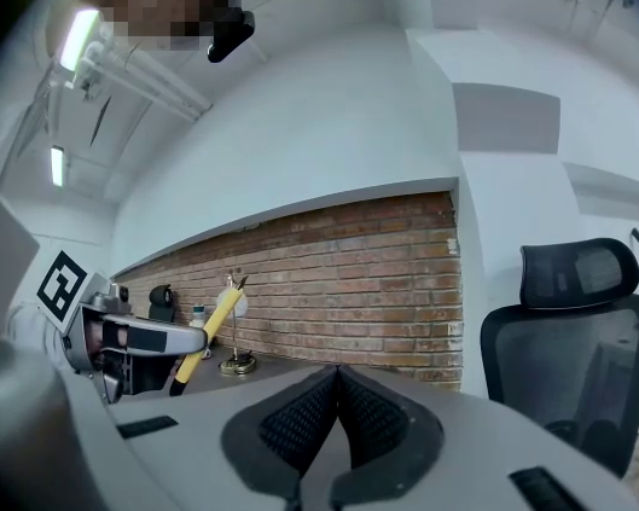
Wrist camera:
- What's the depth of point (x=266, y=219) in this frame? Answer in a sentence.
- From the lens, point (x=266, y=219) is about 0.872 metres away.
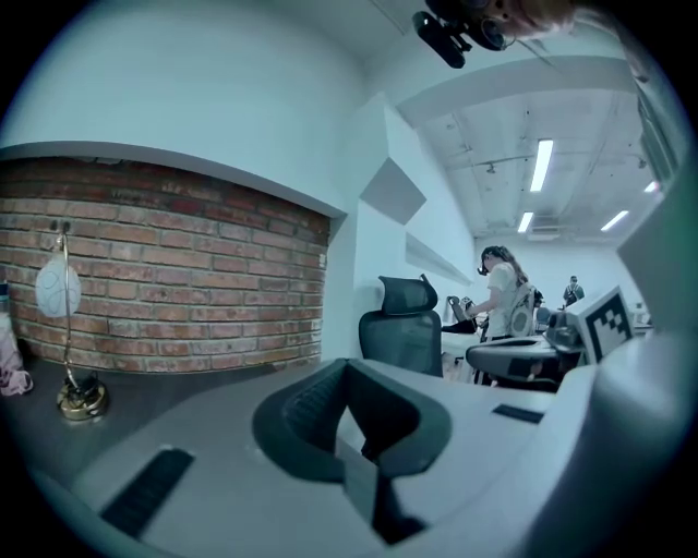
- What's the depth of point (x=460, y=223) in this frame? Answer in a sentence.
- From the lens, point (x=460, y=223) is about 2.644 metres away.
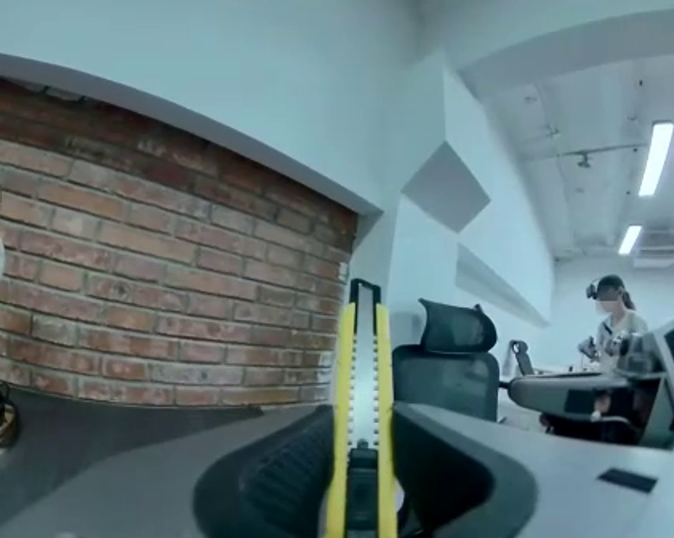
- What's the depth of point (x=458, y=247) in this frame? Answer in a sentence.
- From the lens, point (x=458, y=247) is about 1.101 metres away.
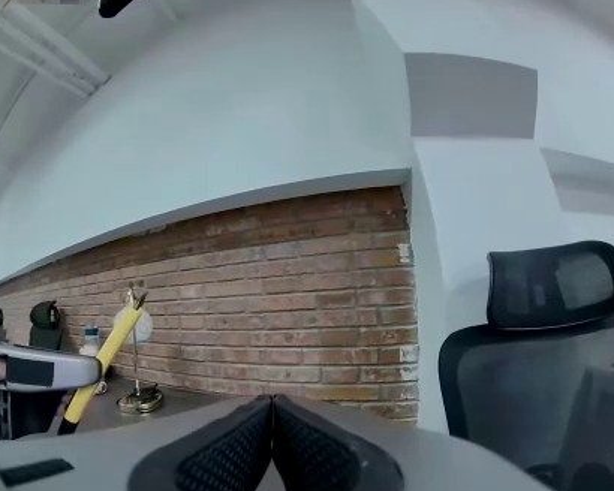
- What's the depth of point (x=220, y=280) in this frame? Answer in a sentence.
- From the lens, point (x=220, y=280) is about 0.755 metres away.
